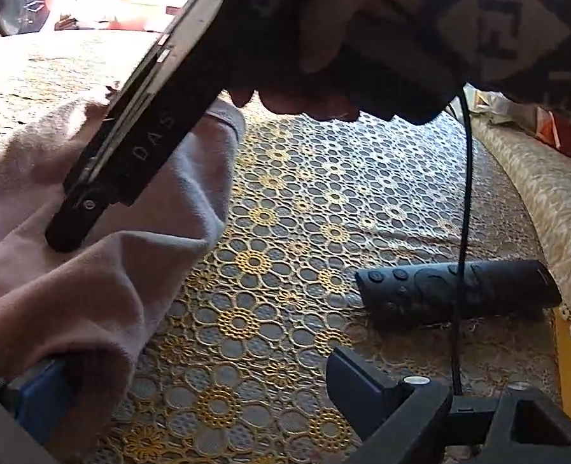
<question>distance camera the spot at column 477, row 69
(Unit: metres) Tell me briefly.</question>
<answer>I'd estimate 0.225 m.</answer>
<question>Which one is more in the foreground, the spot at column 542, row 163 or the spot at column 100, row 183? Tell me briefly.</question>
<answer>The spot at column 100, row 183 is in front.</answer>
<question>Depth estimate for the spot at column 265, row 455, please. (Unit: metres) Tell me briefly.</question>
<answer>About 0.166 m.</answer>
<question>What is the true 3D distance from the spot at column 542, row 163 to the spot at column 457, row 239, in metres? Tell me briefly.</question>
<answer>About 0.593 m apart.</answer>
